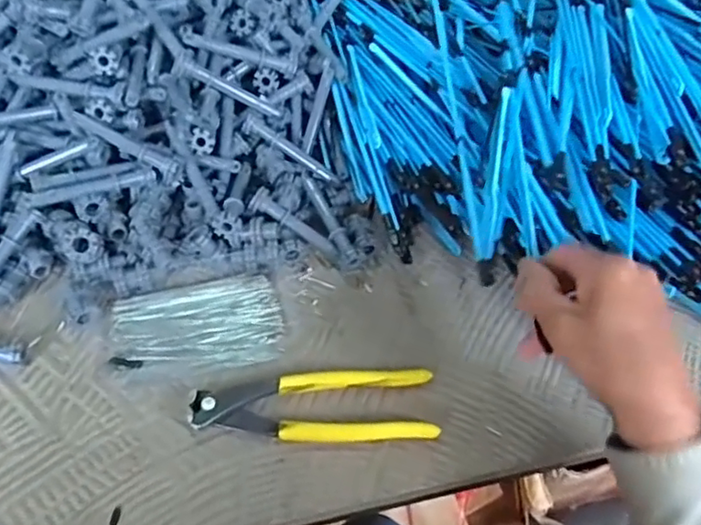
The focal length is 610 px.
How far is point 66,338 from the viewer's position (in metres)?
0.454

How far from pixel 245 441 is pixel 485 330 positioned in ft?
0.639

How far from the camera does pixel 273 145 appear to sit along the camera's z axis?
0.530 m

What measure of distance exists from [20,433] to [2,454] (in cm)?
1.6

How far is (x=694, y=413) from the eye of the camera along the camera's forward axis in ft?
1.017

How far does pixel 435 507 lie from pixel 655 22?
0.721 meters

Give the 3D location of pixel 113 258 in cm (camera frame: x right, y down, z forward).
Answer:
(-18.6, -0.3, 48.1)

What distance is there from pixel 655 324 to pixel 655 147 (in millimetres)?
208

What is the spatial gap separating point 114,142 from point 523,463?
39.2 cm

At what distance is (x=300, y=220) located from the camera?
1.676ft

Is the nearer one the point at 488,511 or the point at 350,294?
the point at 350,294

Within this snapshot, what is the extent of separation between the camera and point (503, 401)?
17.09 inches

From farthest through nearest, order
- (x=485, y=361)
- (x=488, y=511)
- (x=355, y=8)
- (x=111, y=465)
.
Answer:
(x=488, y=511)
(x=355, y=8)
(x=485, y=361)
(x=111, y=465)

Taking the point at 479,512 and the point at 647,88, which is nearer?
the point at 647,88

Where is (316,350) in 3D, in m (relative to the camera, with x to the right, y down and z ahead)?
(-0.025, 0.066, 0.456)

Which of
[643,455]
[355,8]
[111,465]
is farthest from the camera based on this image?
[355,8]

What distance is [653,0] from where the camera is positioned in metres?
0.527

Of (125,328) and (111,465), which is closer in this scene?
(111,465)

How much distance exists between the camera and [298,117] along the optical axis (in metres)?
0.549

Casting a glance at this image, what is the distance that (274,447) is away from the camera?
0.407 metres

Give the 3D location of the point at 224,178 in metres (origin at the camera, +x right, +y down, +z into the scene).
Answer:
(-0.107, -0.071, 0.520)

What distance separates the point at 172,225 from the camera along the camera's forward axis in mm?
500

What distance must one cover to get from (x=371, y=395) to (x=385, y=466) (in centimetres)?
5.2
